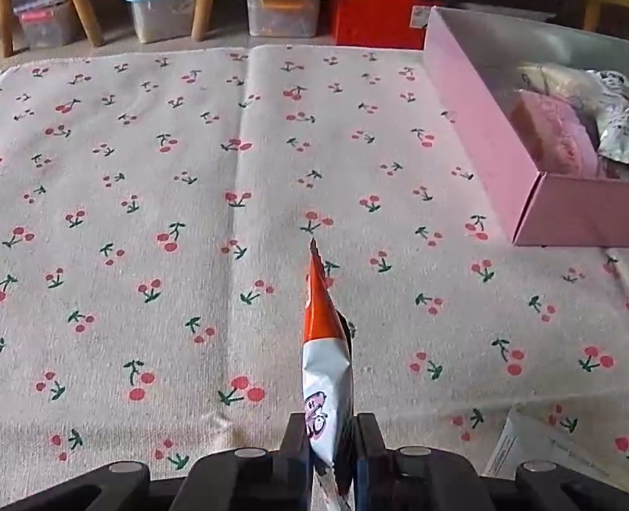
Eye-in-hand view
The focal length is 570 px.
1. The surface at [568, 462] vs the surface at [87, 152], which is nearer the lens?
the surface at [568, 462]
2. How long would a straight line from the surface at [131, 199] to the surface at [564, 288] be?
21.7 centimeters
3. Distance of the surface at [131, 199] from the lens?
28.0 centimeters
